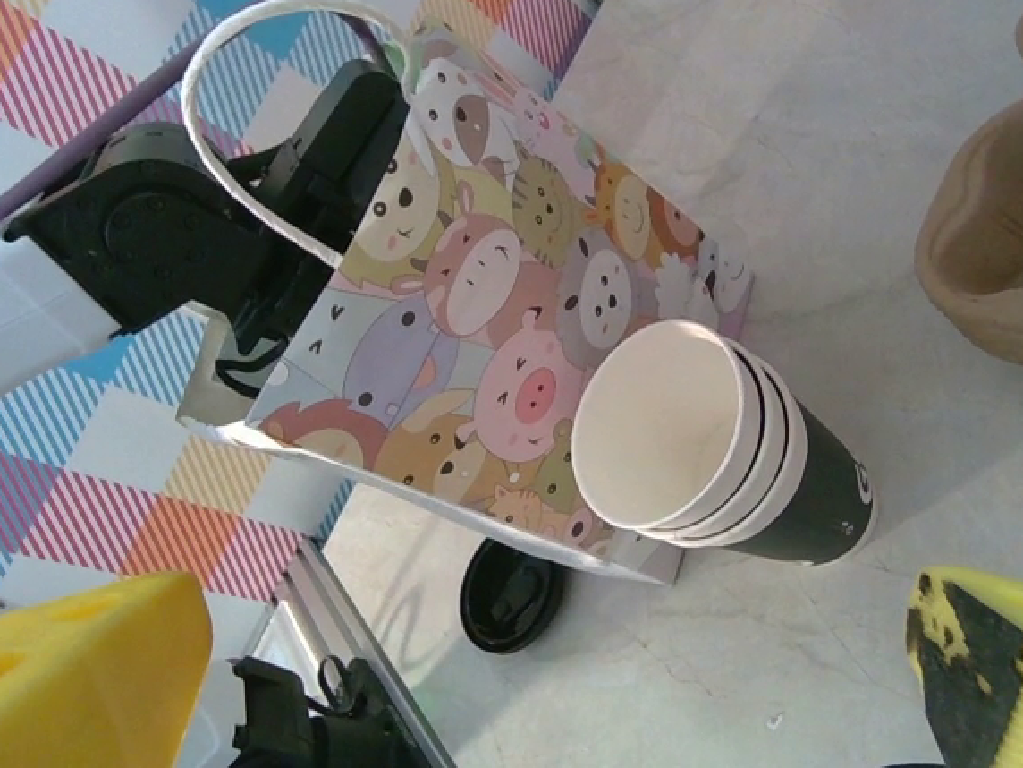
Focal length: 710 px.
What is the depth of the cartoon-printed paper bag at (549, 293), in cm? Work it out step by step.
Actual size: about 20.2 cm
Endpoints: (451, 517), (610, 156)
Size in pixels = sqrt((610 - 451)^2 + (517 - 156)^2) = 394 px
Distance = focal length * actual size / size in pixels = 710 * 20.2 / 394 = 36.4 cm
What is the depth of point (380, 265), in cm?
29.5
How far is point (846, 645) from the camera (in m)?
0.332
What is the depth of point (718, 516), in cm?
26.7
